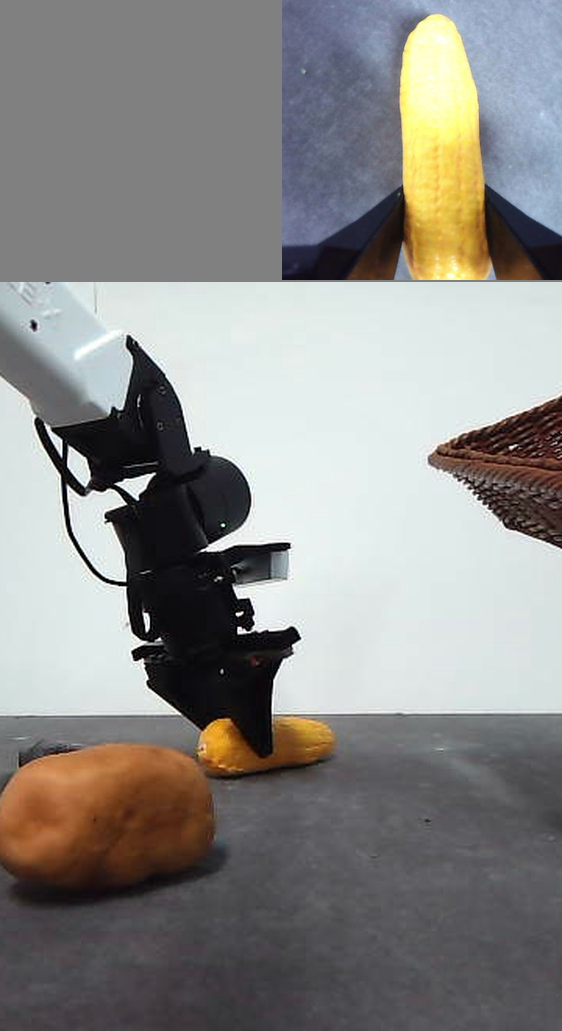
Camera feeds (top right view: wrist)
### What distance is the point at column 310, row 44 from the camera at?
6.4 inches

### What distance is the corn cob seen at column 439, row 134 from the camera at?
4.4 inches

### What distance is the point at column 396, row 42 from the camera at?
6.4 inches

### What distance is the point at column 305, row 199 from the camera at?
6.2 inches

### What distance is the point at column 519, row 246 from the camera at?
3.0 inches

